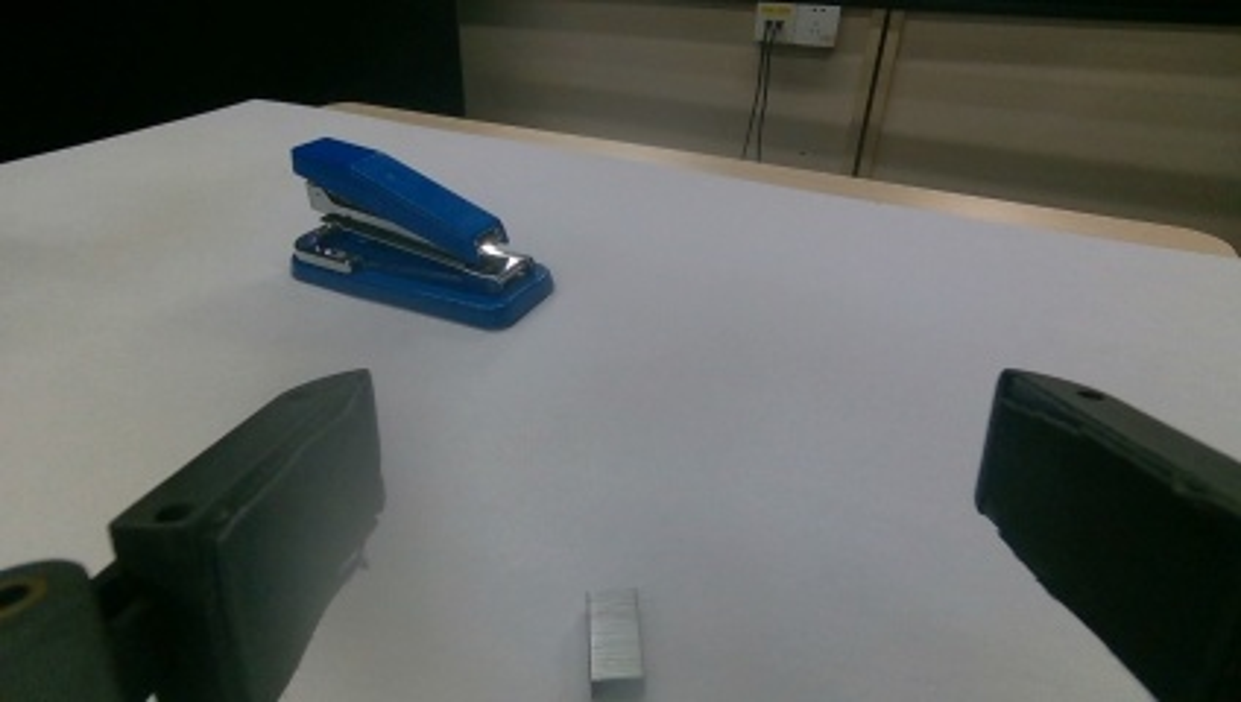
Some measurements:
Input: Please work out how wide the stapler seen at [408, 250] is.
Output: 58mm
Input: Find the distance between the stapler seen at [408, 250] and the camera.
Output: 297mm
